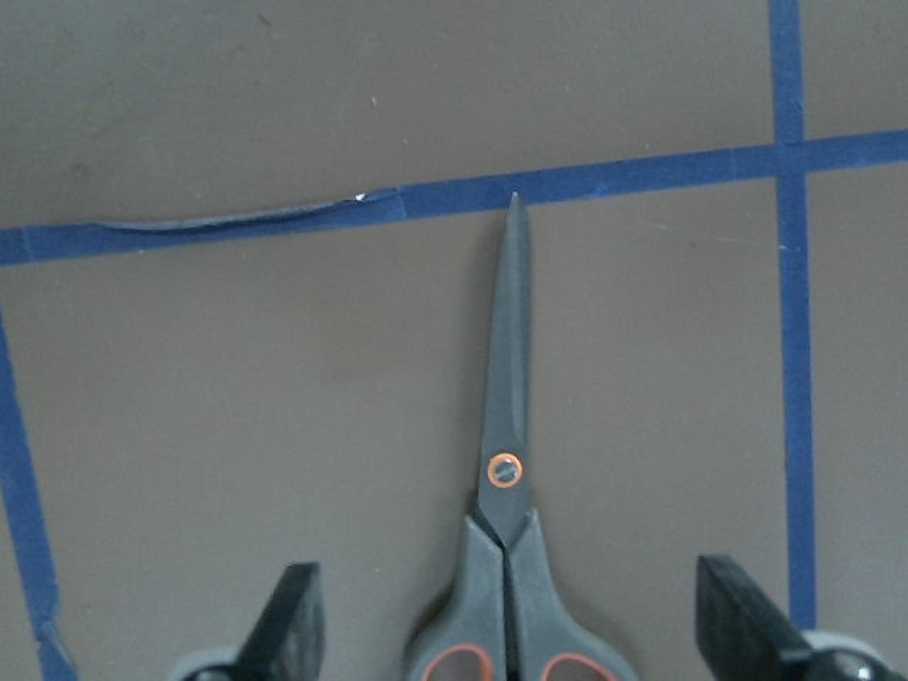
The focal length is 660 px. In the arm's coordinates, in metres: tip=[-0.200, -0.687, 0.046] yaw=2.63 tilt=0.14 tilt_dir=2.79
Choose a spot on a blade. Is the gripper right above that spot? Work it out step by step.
Blade: pixel (502, 507)
Spot straight below the gripper: (476, 517)
Gap right in the image ≈ 0.007 m
Gap up in the image ≈ 0.003 m
Image right, in the arm's axes = (cos(yaw), sin(yaw)) = (cos(2.63), sin(2.63)) = (-0.872, 0.490)
Image up, in the arm's axes = (-sin(yaw), cos(yaw)) = (-0.490, -0.872)
Move = gap right × image right + gap up × image up = 0.007 × (-0.872, 0.490) + 0.003 × (-0.490, -0.872) = (-0.008, 0.001) m
Target = tip + move = (-0.200, -0.687) + (-0.008, 0.001) = (-0.208, -0.686) m
Distance to move = √((-0.008)² + 0.001²) = 0.008 m
Lined up (within 0.02 m)? 0.008 < 0.02, so yes
